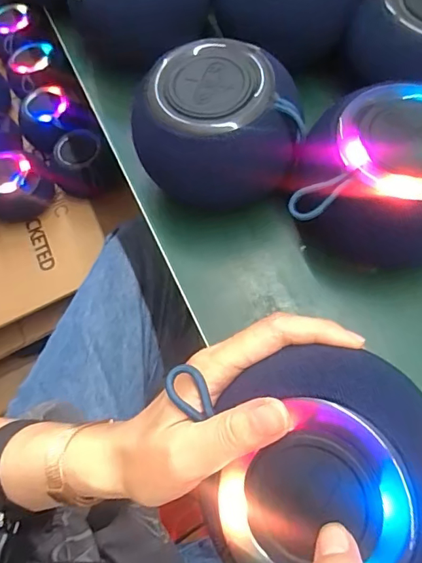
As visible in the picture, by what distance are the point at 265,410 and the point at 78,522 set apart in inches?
9.60

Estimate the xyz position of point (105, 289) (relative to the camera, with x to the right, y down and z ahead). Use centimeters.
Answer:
(-13.4, 0.5, 61.4)

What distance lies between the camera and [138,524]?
43.4cm

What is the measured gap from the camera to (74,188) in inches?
33.77

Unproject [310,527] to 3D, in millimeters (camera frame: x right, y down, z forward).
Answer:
(46, 110, 218)

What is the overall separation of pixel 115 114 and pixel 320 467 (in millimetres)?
370

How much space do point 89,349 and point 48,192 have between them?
40.8 centimetres

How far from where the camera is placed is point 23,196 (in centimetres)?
84.7

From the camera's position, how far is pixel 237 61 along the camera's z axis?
1.060 ft

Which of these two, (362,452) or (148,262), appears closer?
(362,452)

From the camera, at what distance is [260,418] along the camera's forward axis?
0.690 ft

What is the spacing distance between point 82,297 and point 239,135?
0.364m

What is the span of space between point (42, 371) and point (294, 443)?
1.396 ft

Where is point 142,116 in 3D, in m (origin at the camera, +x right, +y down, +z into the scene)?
(-0.049, -0.123, 0.332)

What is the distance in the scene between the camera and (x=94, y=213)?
88.6 centimetres

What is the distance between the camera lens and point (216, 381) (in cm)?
25.5

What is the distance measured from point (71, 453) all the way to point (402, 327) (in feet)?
0.797

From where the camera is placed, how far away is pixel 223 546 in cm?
24.1

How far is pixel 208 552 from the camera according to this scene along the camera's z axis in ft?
1.783
